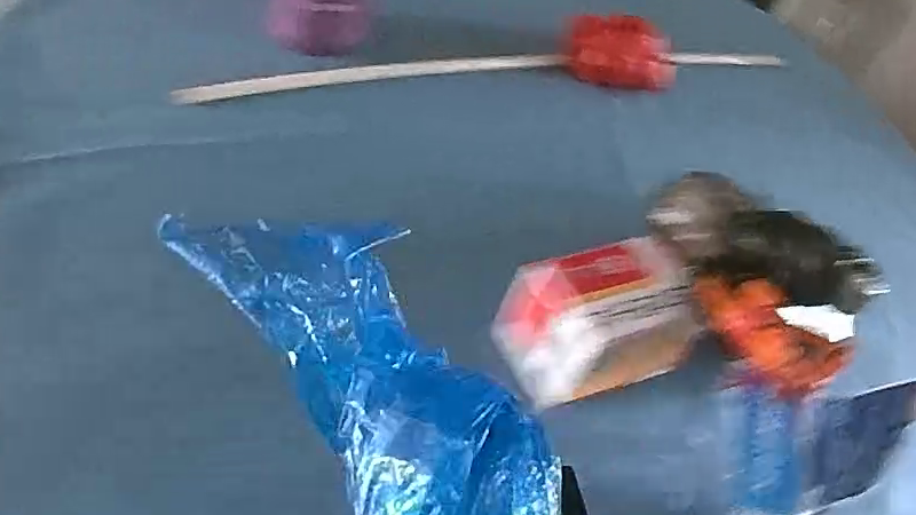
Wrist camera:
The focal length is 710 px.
- For a person standing where the camera is and facing the same way, which hand, left or right, is farther from the cardboard box at (599, 319)?
- Left.
- Taking x to grow rightward, would the offset dx = x_object - x_centre for the cardboard box at (599, 319) be positive or negative?
- Positive.
